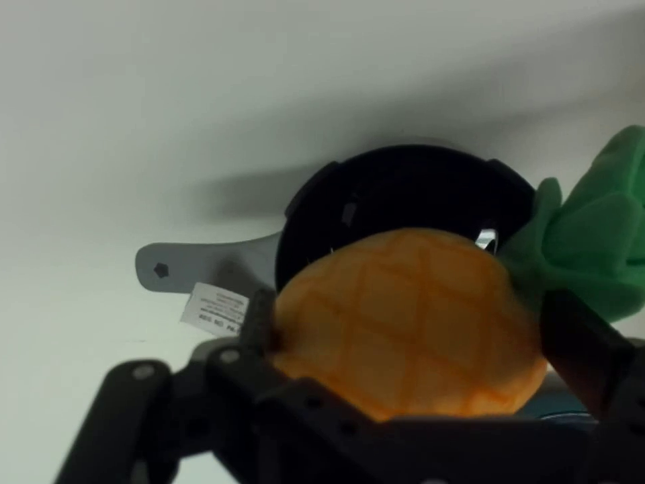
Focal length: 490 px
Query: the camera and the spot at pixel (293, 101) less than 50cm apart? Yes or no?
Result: yes
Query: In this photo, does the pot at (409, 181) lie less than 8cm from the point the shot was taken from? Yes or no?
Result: no
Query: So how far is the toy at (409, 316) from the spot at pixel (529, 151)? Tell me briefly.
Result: roughly 16.7cm
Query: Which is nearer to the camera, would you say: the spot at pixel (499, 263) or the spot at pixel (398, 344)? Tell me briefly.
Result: The spot at pixel (398, 344) is closer to the camera.
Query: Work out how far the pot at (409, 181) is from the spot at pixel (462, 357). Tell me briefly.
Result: Just about 7.4cm.
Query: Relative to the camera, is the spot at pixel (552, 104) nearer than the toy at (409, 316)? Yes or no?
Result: no
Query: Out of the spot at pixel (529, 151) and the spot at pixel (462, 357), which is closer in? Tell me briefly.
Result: The spot at pixel (462, 357), by the look of it.
